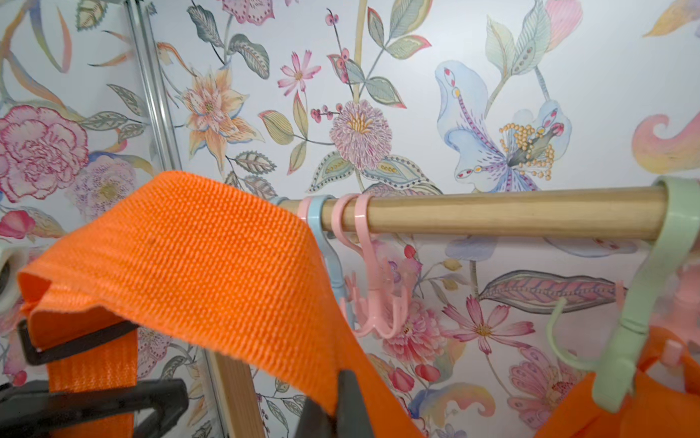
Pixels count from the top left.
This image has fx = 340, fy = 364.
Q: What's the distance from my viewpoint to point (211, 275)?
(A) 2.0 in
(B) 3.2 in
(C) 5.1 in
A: B
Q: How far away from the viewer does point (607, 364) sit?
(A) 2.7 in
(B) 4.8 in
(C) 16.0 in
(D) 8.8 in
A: D
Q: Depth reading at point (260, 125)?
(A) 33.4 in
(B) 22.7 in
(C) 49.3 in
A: B
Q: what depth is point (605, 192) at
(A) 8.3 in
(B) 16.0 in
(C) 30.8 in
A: A
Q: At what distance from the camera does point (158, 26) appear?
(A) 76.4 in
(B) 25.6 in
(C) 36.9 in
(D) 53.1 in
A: B
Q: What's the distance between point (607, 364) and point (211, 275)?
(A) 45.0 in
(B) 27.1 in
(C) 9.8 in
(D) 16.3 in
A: C
